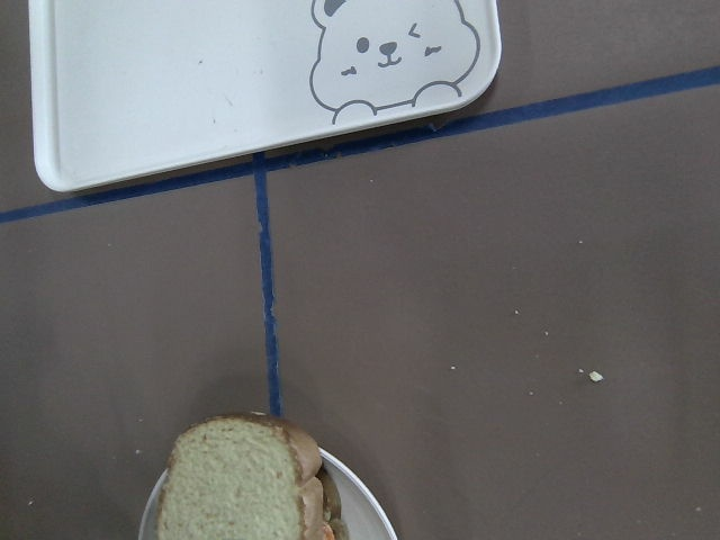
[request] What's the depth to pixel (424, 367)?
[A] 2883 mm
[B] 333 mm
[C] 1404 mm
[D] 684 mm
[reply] [B]
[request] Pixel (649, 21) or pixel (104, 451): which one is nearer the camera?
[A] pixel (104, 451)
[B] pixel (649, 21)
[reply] [B]
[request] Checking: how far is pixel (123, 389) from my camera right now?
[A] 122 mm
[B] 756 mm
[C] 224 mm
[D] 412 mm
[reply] [D]
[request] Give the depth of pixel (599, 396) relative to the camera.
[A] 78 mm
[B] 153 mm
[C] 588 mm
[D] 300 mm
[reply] [D]
